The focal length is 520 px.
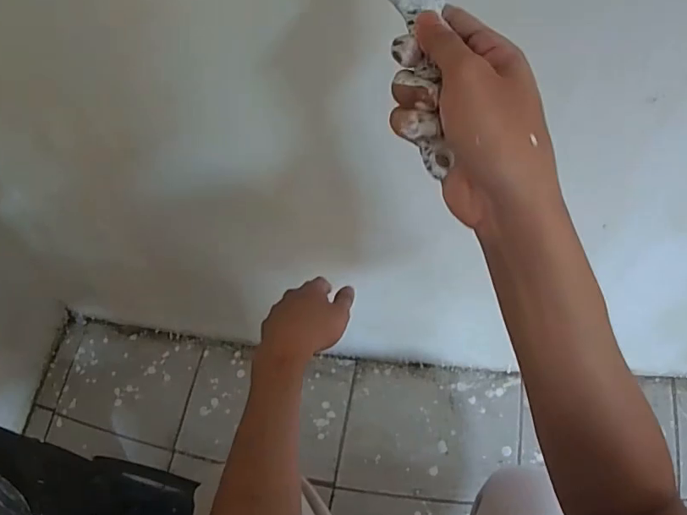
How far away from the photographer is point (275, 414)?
379 millimetres

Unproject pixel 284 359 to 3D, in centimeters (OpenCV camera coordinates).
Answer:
(-4.8, 8.3, 41.6)

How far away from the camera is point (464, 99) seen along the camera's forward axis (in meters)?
0.221

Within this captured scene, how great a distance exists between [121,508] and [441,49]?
525 millimetres

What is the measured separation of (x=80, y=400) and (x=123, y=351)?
0.473 ft

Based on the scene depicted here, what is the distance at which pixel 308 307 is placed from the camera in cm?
48.7

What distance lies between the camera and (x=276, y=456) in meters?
0.367

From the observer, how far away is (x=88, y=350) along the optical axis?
1025 mm

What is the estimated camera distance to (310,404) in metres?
0.912

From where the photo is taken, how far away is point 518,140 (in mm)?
217

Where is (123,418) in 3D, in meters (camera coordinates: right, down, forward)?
(-0.430, 0.318, 0.918)

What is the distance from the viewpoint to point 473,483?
797 millimetres

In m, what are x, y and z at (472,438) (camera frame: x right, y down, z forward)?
(0.218, 0.312, 0.836)

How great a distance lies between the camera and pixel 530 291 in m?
0.245
